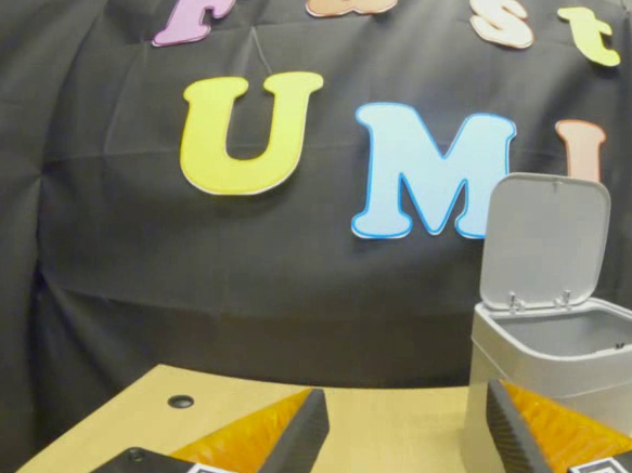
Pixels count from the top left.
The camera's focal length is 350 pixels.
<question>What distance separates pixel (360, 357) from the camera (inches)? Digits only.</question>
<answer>30.2</answer>
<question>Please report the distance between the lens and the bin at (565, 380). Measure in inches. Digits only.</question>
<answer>9.1</answer>
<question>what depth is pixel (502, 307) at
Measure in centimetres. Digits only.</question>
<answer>45.0</answer>
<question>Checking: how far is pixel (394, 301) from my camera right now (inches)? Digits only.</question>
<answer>29.6</answer>
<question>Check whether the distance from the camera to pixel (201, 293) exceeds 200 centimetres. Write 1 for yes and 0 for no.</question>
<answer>0</answer>
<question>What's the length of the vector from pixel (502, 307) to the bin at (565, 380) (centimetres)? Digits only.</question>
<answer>22.7</answer>
